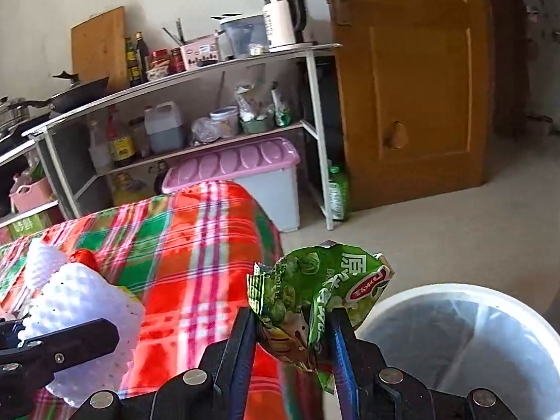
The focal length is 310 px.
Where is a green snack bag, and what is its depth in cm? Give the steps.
Location: (292, 294)
Opposite edges: (276, 357), (337, 243)
Size in pixels = √((337 - 276)² + (357 - 243)²) = 129 px
Physical size ≈ 5.0 cm
Distance from the camera = focal length · physical size / size in pixels = 310 · 5.0 / 129 = 12.0 cm
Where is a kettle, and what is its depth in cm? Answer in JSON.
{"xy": [284, 10], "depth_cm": 78.4}
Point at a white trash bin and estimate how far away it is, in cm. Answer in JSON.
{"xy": [461, 337], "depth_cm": 31.1}
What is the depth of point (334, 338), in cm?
10.0
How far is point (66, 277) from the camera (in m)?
0.134
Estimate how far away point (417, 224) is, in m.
1.231
